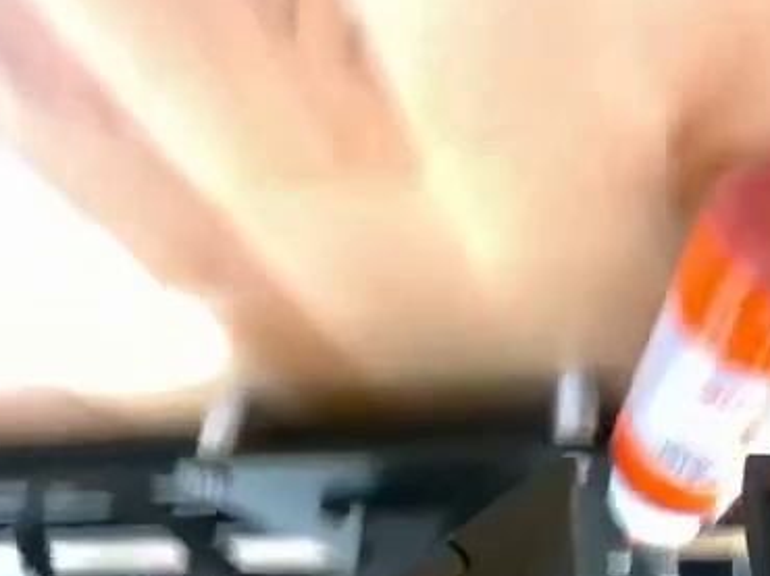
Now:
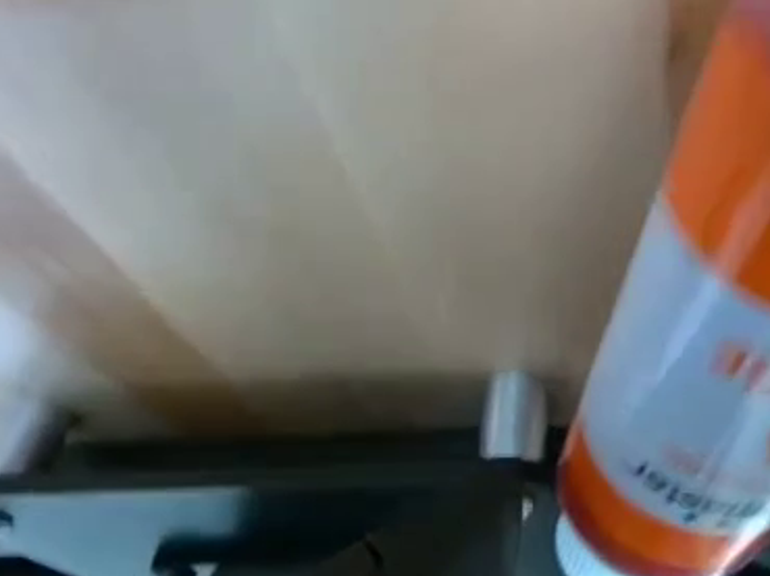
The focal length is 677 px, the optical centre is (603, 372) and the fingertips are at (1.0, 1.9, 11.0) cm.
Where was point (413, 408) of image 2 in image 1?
[500, 396]
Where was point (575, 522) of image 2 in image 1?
[620, 481]
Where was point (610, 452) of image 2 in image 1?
[642, 442]
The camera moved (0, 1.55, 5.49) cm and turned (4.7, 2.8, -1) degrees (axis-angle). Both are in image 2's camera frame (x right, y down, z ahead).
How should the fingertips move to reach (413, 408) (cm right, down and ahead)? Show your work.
Match in image 1: (500, 396)
Lens distortion: small
With the camera's turn undone = (500, 396) rotated by (-4.7, -2.8, 1) degrees = (464, 450)
Parallax in x = 464 − 413 = 51 px
Pixels from centre = 464 − 603 = -139 px
Depth = (focal length × move right − pixels from centre × move ahead) ÷ parallax = (677 × 0 − (-139) × 5.49) ÷ 51 = (0 − (-763.11)) ÷ 51 = 763.11 ÷ 51 = 15.0 cm
Right of the camera = (x − centre x) × depth ÷ focal length = (413 − 603) × 15.0 ÷ 677 = -4.2 cm
Down from the camera = (y − centre y) × depth ÷ focal length = (408 − 372) × 15.0 ÷ 677 = 0.8 cm
Offset = (right, down, depth) − fingertips = (-4.2, 0.8, 15.0) − (1.0, 1.9, 11.0) = (-5.2, -1.1, 4.0) cm
Would closing now pinch that exact spot? no
